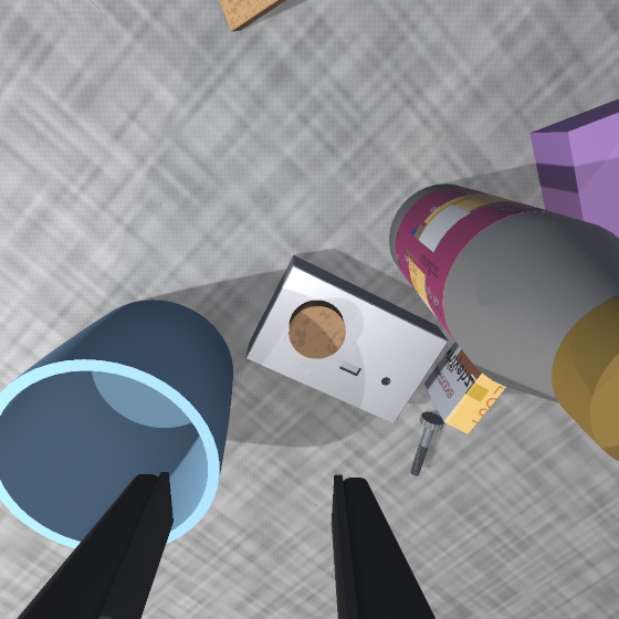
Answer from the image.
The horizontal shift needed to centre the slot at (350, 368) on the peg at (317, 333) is 2.6 cm.
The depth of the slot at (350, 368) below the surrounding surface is 0.3 cm.
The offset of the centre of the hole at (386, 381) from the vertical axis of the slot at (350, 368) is 1.8 cm.
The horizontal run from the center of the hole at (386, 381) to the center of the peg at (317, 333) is 4.3 cm.
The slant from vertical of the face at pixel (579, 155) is 90 degrees.
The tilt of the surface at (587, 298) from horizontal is 70 degrees.
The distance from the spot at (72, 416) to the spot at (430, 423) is 17.0 cm.
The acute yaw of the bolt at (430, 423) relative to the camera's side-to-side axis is 79 degrees.
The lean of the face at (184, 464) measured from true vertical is 4 degrees.
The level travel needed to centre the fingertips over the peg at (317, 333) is 1.9 cm.
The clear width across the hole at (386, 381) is 0.4 cm.
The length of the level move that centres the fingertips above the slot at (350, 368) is 4.0 cm.
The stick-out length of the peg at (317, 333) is 0.8 cm.
